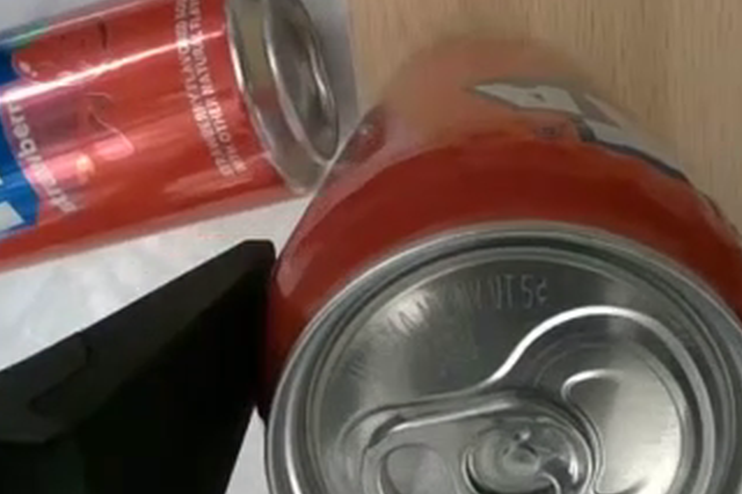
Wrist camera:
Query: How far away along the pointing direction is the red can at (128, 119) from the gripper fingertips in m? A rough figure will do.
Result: 0.07 m.
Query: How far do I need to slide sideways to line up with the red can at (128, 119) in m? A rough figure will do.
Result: 0.08 m to the left.
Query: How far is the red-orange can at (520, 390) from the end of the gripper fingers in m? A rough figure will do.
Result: 0.03 m.
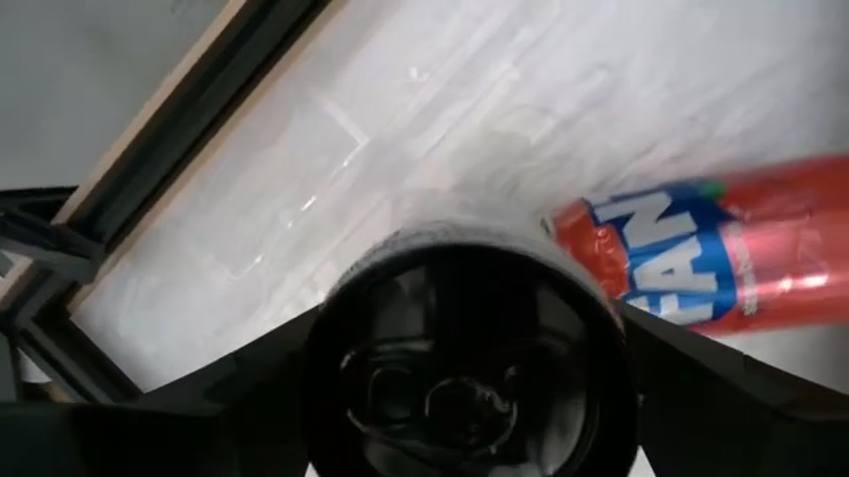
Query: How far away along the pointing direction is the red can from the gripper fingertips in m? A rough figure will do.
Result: 0.04 m.
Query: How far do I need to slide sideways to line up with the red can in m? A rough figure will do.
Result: 0.09 m to the right.
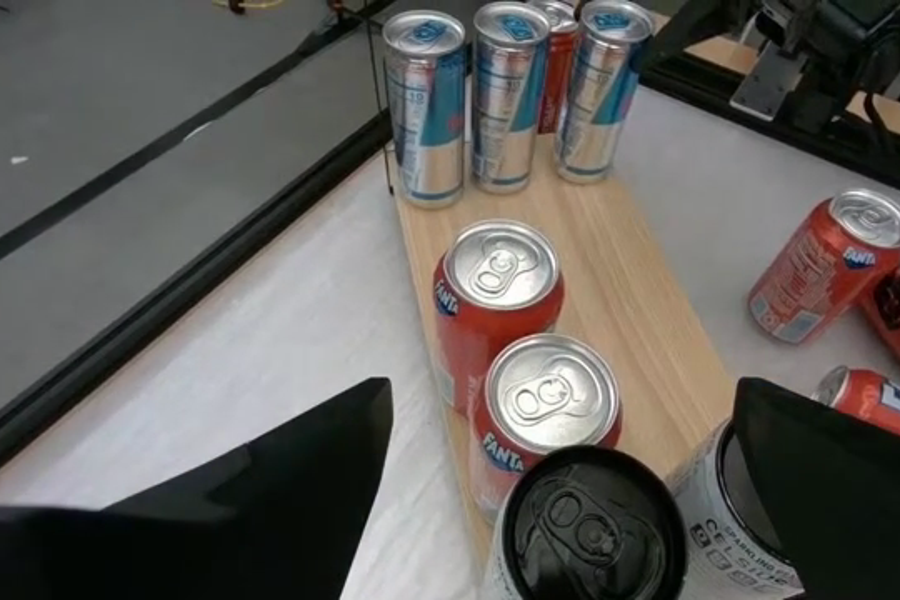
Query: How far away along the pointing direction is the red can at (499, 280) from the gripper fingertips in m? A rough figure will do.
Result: 0.14 m.
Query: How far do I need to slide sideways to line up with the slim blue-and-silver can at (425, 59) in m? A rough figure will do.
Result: 0.06 m to the left.
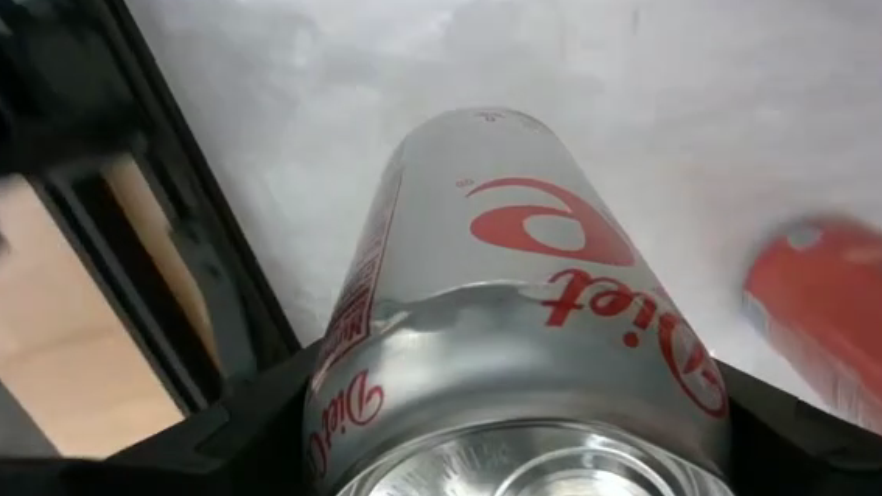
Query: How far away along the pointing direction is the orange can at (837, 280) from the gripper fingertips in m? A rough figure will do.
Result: 0.08 m.
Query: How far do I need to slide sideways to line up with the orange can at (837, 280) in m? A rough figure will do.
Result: 0.14 m to the right.
